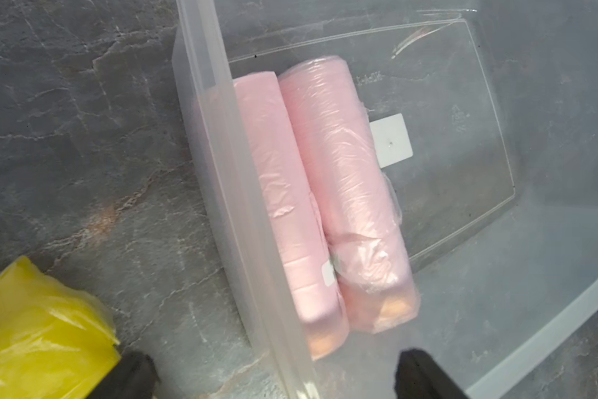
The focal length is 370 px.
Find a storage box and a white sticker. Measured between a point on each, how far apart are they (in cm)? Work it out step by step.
Storage box: pixel (474, 5), depth ≈ 30.8 cm
White sticker: pixel (393, 149), depth ≈ 26.3 cm
Difference in the image plane ≈ 14.0 cm
Depth difference = 30.8 − 26.3 = 4.5 cm
Straight-line distance = √(difference in the image plane² + depth difference²) = √(14.0² + 4.5²) = 14.7 cm
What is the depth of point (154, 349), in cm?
18.5
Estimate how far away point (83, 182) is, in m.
0.181
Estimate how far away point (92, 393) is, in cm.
7.7
